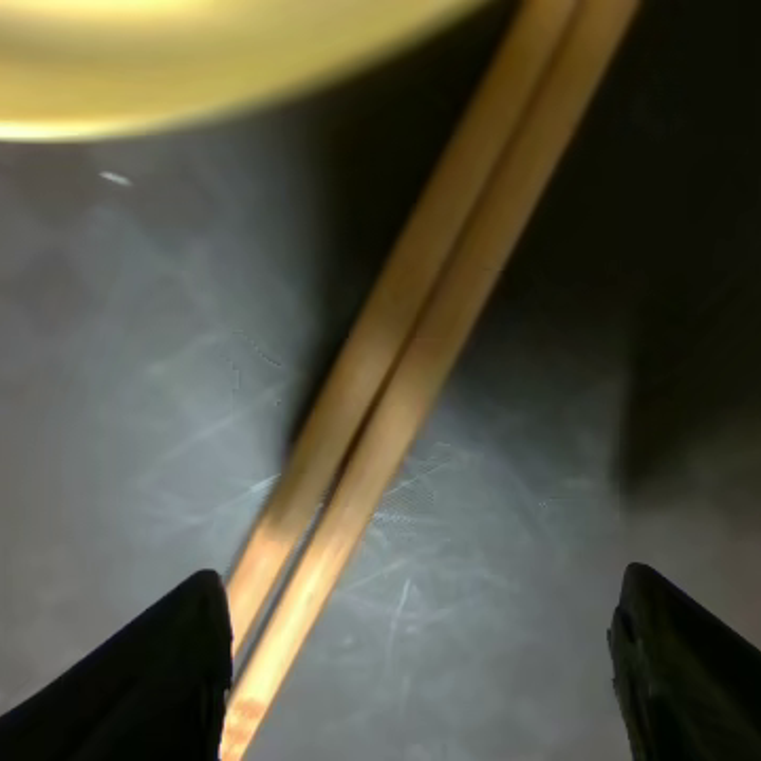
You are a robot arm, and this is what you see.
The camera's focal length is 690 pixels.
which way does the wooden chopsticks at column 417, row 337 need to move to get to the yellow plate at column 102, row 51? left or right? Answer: left
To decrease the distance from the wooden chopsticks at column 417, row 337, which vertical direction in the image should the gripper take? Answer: up
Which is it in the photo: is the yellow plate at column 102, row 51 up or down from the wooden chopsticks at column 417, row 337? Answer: up
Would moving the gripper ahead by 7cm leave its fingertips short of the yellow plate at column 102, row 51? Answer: No
